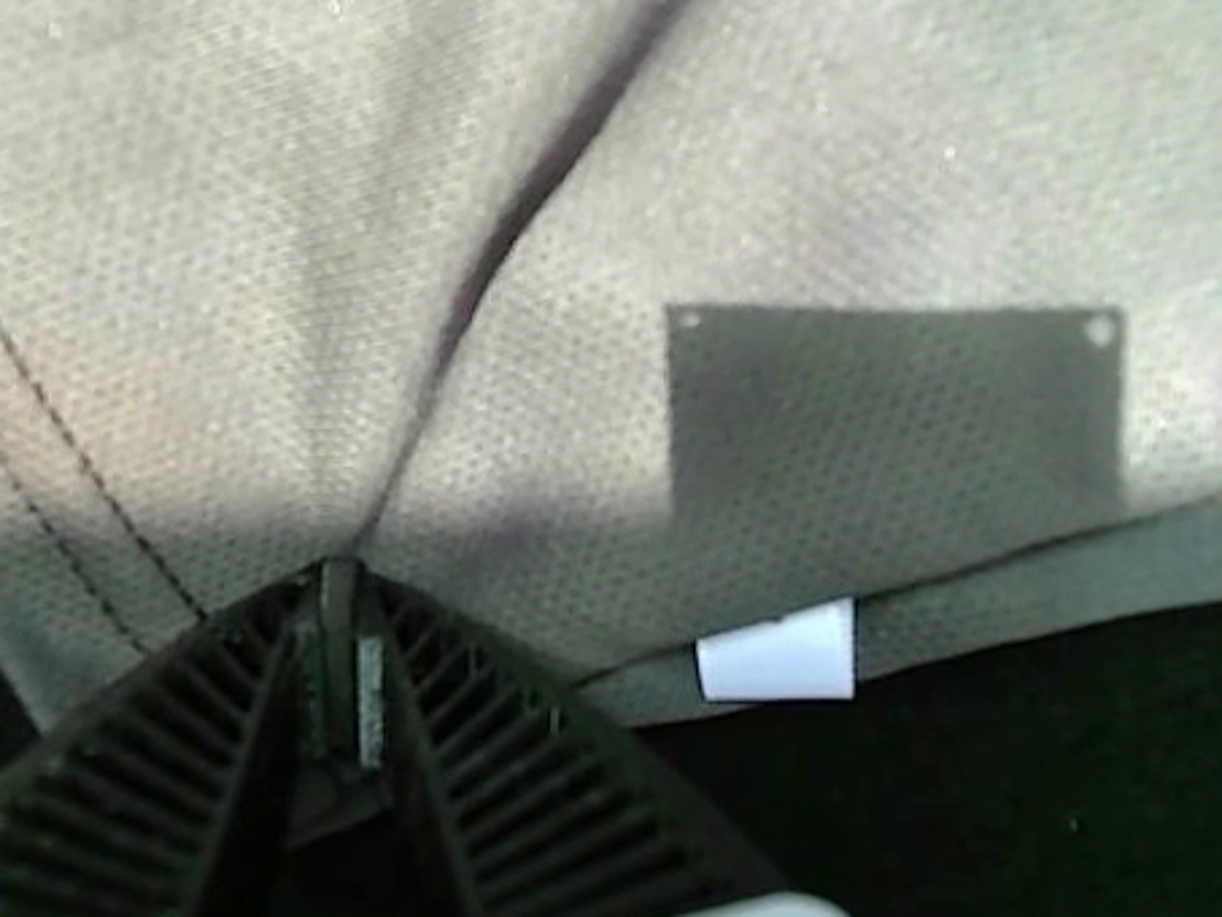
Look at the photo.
(1) In the frame, which way do you look from the small white tag near column 786, row 659 to find the fabric near column 241, row 173: down or up?
Solution: up
(2) Someone wants to drag the fabric near column 241, row 173 to the small white tag near column 786, row 659. Do they drag it right or left in the picture?
Solution: right
